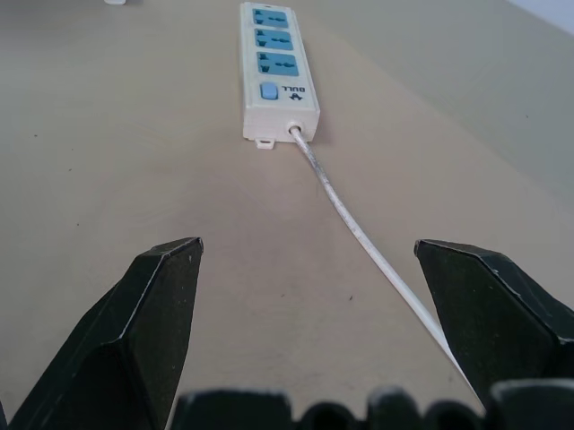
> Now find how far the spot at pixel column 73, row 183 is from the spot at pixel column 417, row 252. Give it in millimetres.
about 213 millimetres
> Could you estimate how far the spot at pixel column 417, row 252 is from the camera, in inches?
about 4 inches
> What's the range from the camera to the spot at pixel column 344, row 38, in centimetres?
about 41 centimetres
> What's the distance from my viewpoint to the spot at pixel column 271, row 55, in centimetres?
about 30 centimetres
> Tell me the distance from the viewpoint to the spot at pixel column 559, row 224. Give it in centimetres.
about 29 centimetres
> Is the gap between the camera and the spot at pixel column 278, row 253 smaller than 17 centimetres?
no
